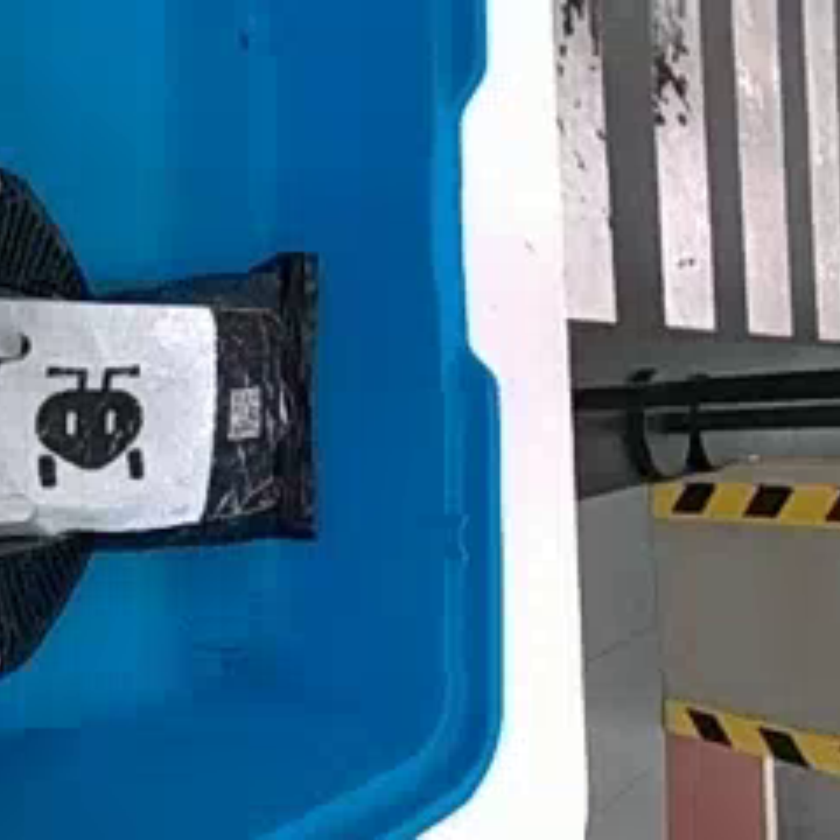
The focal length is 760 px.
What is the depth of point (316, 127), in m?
0.24
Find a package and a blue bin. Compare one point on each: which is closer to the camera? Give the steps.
Package: pixel (47, 418), depth ≈ 16.8 cm
Blue bin: pixel (253, 694), depth ≈ 23.8 cm
Comparison: 16.8 < 23.8
Closer: package
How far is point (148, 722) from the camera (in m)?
0.22
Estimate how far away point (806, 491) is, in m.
1.85
